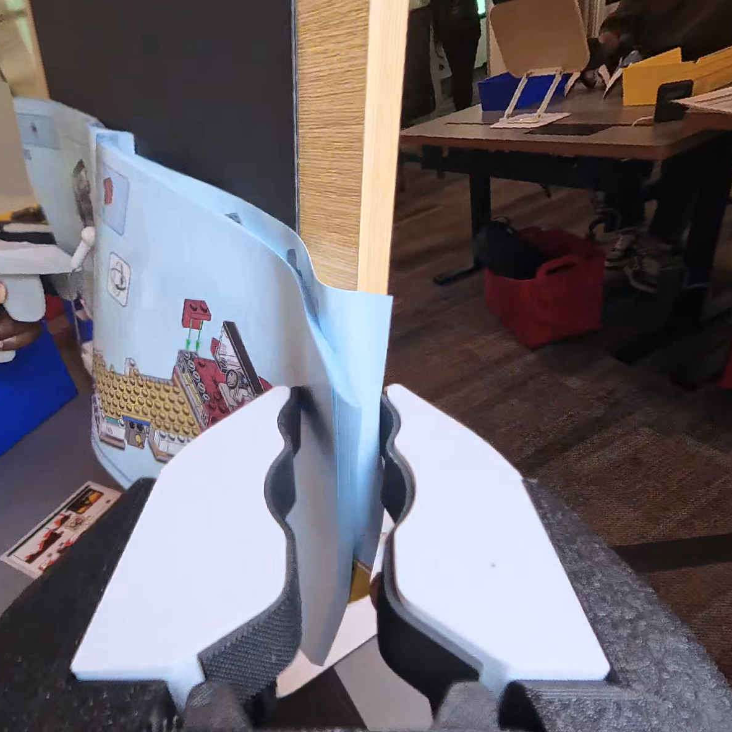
* **the wooden pillar at (335, 89) depth value (m):** 0.112
* **point (188, 180) observed depth (m):** 0.163
* **farther from camera (the sticker sheet at (62, 528) vs point (456, 234)):** point (456, 234)
* **point (717, 483) distance from lens (m):** 1.238
* **point (673, 330) observed depth (m):** 1.755
* **estimated depth of point (6, 368) (m):** 0.534
* **camera range to point (32, 543) (m):** 0.408
* **viewer distance to point (408, 177) (m):** 4.462
